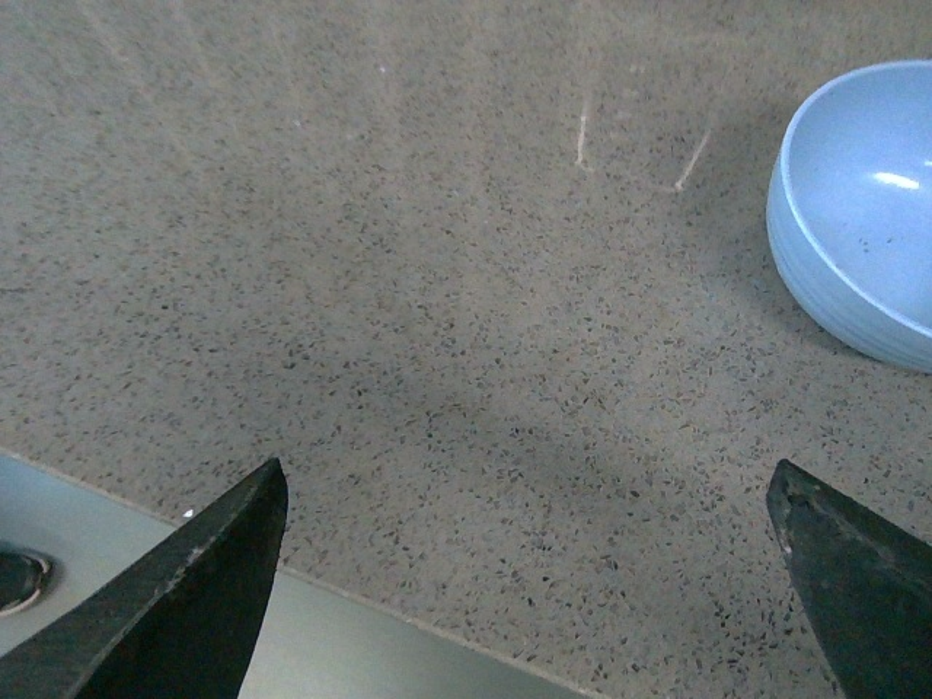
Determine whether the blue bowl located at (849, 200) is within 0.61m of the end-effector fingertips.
Yep.
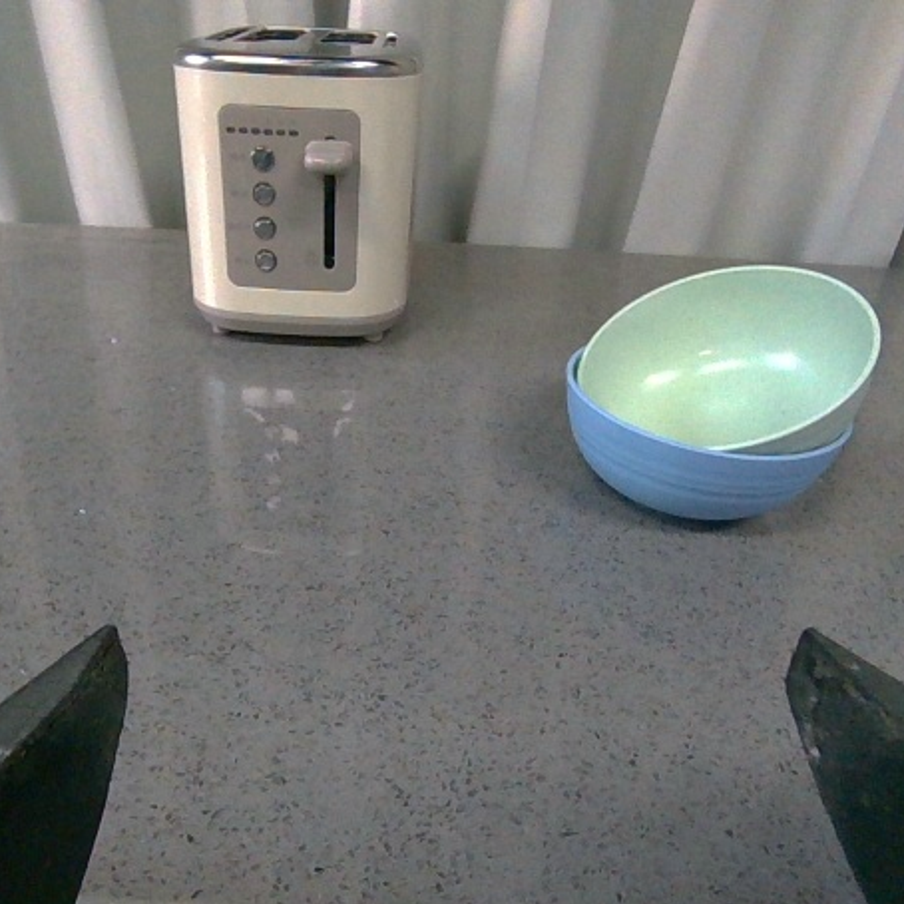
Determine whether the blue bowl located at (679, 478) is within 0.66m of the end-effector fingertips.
Yep.
